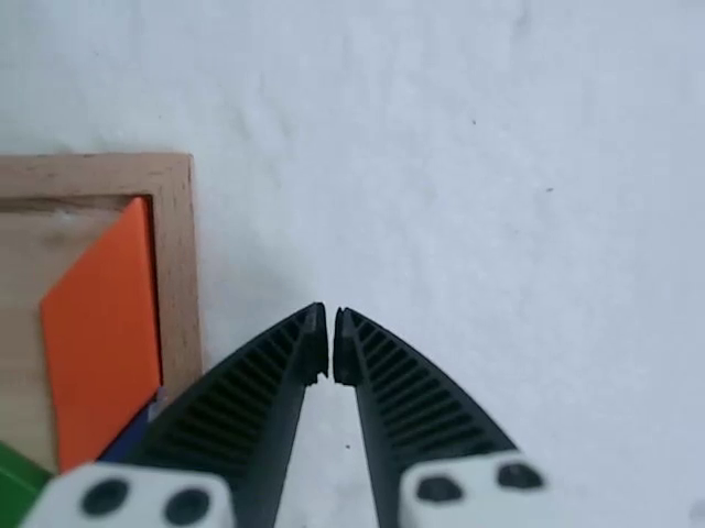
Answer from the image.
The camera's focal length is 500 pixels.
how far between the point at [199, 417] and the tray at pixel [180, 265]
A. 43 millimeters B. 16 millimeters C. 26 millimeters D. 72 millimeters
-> A. 43 millimeters
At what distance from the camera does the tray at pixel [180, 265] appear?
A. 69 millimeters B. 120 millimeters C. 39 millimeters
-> B. 120 millimeters
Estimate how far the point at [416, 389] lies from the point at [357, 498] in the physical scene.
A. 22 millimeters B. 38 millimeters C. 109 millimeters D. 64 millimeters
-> D. 64 millimeters
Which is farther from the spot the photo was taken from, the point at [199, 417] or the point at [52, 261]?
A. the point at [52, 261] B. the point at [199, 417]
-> A. the point at [52, 261]
